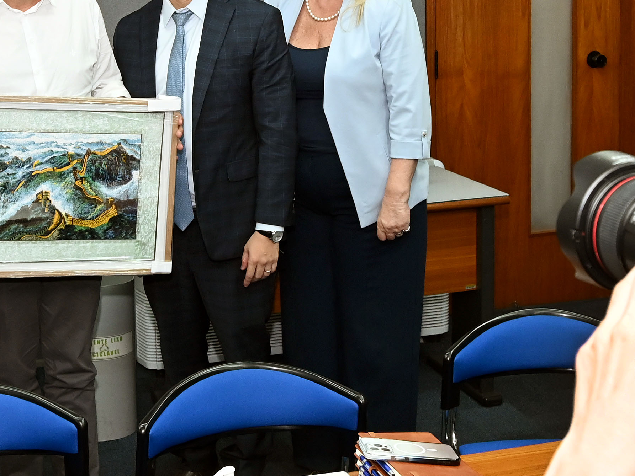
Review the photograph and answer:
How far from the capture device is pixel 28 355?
3582mm

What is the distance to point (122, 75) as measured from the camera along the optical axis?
12.3 ft

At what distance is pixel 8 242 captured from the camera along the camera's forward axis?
131 inches

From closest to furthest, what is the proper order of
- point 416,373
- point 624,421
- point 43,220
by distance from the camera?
1. point 624,421
2. point 43,220
3. point 416,373

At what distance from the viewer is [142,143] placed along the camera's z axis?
339 cm

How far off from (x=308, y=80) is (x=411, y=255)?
0.69 metres

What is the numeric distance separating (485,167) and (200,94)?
2.59 metres

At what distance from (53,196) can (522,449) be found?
1563mm

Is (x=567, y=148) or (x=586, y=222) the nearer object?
(x=586, y=222)

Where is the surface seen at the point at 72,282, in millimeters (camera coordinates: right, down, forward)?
(-796, 145, 3573)

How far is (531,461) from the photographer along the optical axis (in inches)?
99.6

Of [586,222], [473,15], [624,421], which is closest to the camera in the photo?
[624,421]

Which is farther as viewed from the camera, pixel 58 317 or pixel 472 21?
pixel 472 21

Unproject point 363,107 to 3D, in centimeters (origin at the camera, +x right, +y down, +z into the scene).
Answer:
(15, -43, 369)

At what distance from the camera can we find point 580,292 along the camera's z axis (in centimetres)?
617

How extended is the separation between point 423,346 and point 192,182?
7.18 feet

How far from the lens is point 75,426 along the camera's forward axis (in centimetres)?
262

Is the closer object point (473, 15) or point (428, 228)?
point (428, 228)

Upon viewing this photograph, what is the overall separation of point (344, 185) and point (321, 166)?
100mm

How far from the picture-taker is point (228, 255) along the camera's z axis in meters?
3.64

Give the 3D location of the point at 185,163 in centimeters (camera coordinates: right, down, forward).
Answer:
(-43, -24, 361)

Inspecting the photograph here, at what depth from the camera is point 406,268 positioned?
12.6ft

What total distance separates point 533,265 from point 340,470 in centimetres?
339
